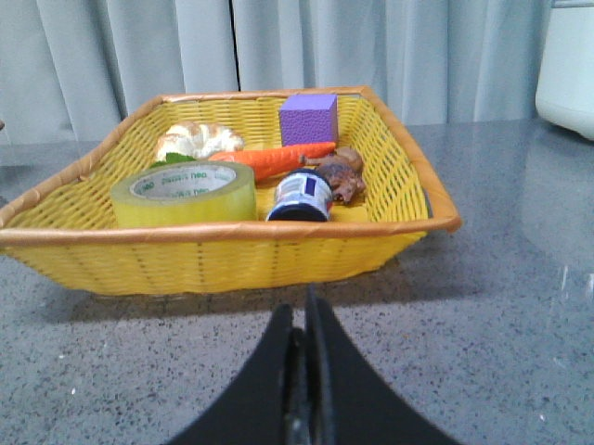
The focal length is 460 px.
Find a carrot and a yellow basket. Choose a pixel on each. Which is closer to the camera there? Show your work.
Carrot: pixel (269, 162), depth ~ 47.2 cm
Yellow basket: pixel (58, 229), depth ~ 25.9 cm
Depths: 25.9 < 47.2
Answer: yellow basket
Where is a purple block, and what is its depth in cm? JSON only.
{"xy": [308, 115], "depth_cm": 51.1}
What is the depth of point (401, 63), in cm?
69.7
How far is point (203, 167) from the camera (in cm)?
39.9
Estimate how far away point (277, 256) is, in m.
0.277
